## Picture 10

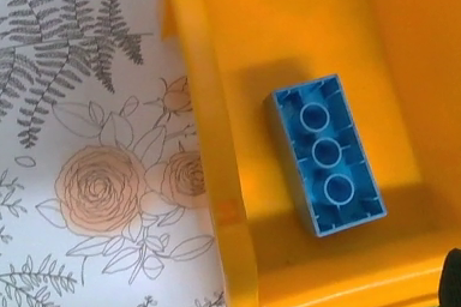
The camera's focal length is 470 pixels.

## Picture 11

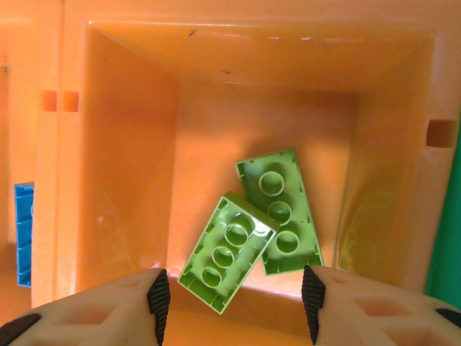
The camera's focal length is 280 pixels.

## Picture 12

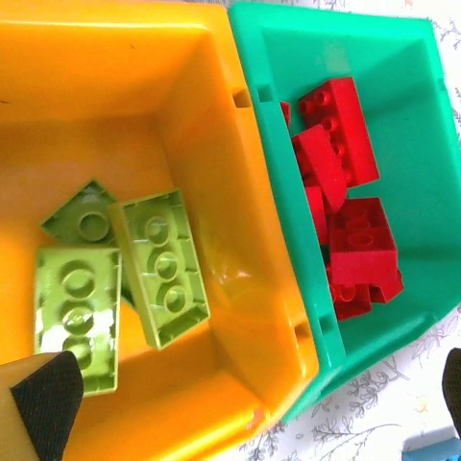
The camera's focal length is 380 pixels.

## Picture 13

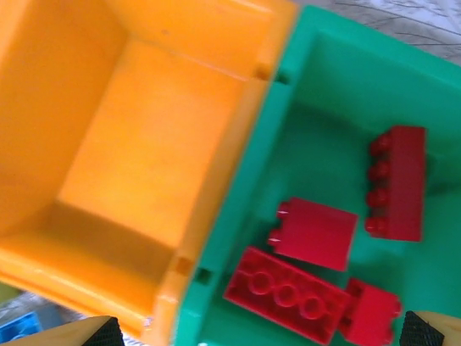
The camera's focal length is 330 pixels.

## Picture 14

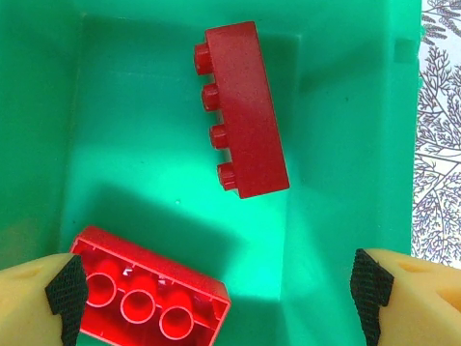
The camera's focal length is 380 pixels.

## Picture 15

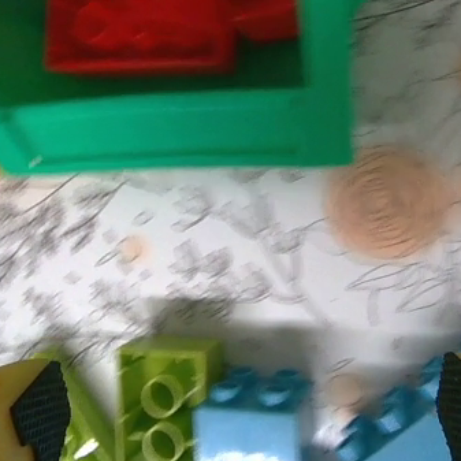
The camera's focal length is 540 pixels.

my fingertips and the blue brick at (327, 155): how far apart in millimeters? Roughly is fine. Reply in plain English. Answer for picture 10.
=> Measured from the fingertips, the blue brick at (327, 155) is 123 mm away.
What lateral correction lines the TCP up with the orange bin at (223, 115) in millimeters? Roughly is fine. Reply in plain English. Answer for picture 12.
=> Measured sideways from the fingers, the position of the orange bin at (223, 115) is 14 mm left.
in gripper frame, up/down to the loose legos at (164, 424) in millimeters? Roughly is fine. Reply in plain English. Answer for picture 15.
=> According to the wrist camera, the loose legos at (164, 424) sits relative to the claw's center line at 79 mm down.
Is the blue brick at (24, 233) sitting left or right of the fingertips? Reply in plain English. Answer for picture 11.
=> Compared with the jaws, the blue brick at (24, 233) is off to the left.
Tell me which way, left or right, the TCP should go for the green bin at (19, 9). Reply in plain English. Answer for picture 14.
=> For alignment with the green bin at (19, 9), the direction of travel is left.
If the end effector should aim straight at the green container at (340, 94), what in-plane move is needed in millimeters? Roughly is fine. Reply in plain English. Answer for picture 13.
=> Pointing the fingers straight at the green container at (340, 94) calls for a shift of 46 mm right and 49 mm up.
